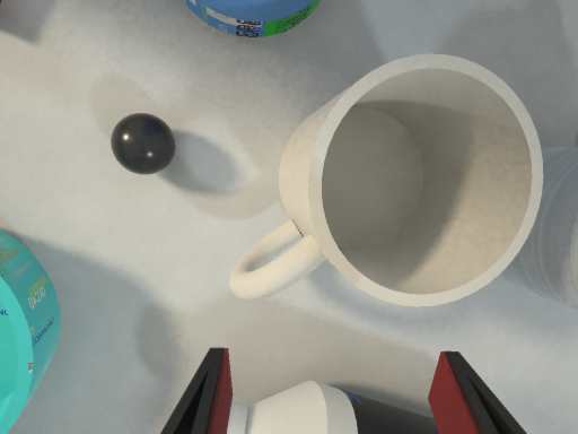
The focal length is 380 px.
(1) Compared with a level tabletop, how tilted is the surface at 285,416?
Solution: 74 degrees
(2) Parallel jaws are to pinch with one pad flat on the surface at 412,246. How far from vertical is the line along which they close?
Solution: 89 degrees
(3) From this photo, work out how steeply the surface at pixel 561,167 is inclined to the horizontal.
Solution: 89 degrees
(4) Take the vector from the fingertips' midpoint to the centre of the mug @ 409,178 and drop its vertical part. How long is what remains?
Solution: 5.7 centimeters
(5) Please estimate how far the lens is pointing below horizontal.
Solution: 79 degrees
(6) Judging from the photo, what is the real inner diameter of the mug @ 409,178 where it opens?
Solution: 6.8 centimeters
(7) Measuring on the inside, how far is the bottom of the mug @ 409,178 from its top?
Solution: 6.7 centimeters
